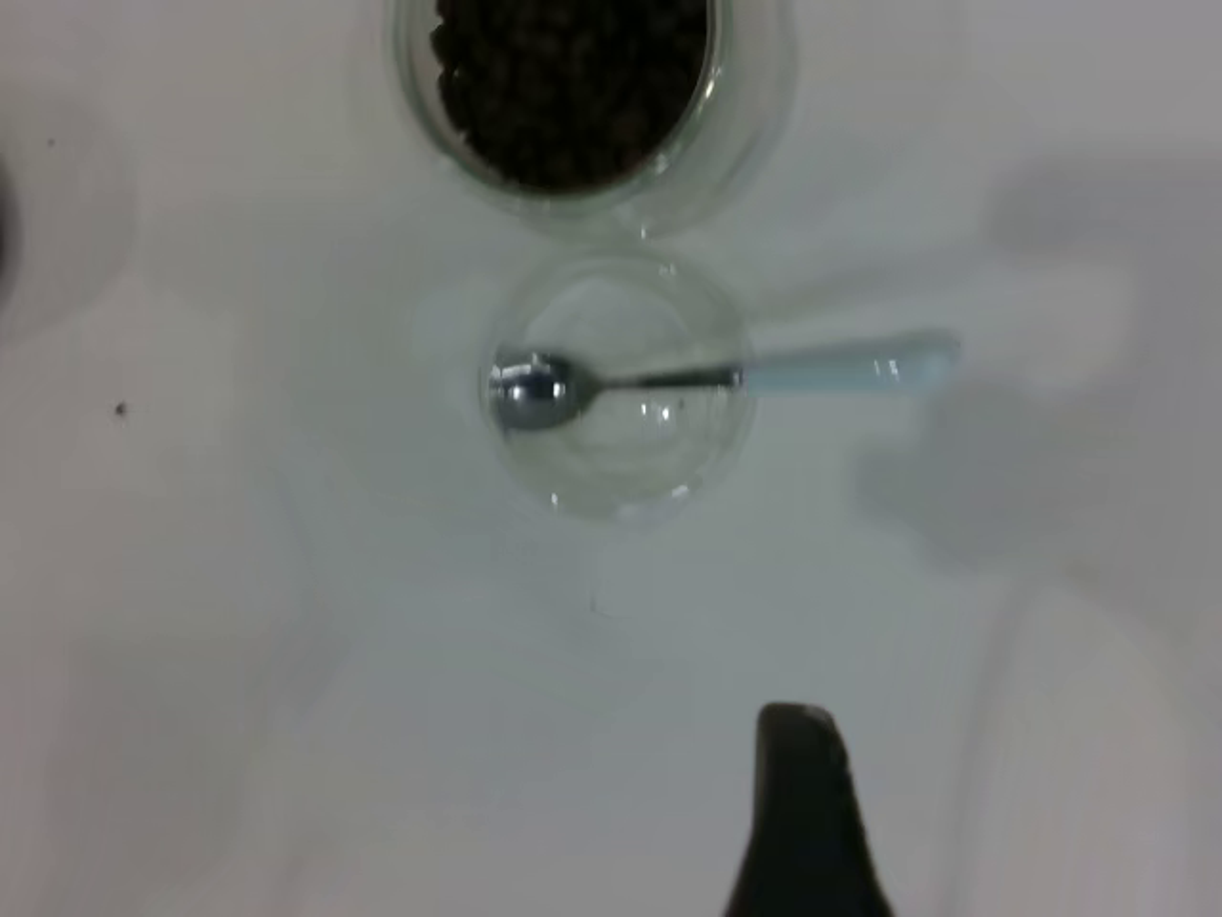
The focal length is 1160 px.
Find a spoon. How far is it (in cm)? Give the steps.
Pixel: (541, 390)
Endpoints: (489, 394), (952, 369)
Size in the image = √((952 − 489)² + (394 − 369)²) = 464 px
True size ≈ 15.0 cm
Depth = focal length × true size ÷ size in the image = 1160 × 15.0 ÷ 464 = 37.5 cm
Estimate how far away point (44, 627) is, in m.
0.45
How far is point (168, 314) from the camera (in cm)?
42.0
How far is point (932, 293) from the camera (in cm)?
35.5
